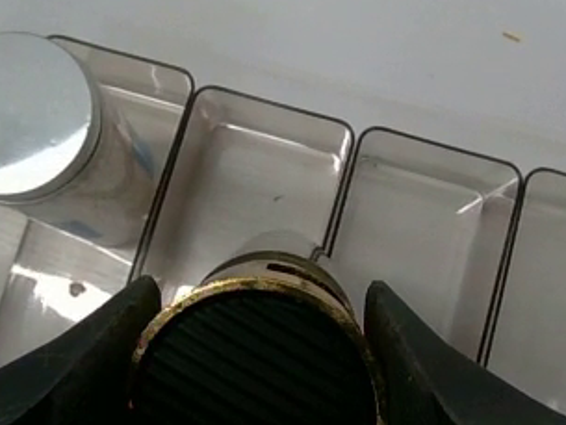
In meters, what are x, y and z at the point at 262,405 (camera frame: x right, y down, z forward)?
(-0.003, 0.029, 0.110)

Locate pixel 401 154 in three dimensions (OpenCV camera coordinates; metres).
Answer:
(0.064, -0.031, 0.394)

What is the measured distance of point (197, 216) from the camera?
0.39m

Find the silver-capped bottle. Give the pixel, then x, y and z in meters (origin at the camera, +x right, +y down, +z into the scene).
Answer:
[13,114], at (-0.089, -0.033, 0.241)

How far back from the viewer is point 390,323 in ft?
0.38

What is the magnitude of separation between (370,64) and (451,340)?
0.16 metres

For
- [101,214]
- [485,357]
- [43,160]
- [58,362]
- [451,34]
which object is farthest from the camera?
[451,34]

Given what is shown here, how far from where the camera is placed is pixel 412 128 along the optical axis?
39.7cm

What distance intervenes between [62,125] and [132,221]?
0.11 metres

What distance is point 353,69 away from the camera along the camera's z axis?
40.1 centimetres

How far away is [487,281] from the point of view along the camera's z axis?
38.5 cm

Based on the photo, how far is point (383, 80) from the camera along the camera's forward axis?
0.40 metres

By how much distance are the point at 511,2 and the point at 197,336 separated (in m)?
0.36

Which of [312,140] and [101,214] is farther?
[312,140]

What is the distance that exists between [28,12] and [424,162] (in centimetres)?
23.5

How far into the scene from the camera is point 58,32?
404 millimetres

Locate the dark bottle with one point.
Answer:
(258, 414)

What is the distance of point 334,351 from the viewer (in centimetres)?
11.0

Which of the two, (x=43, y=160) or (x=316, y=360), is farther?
(x=43, y=160)
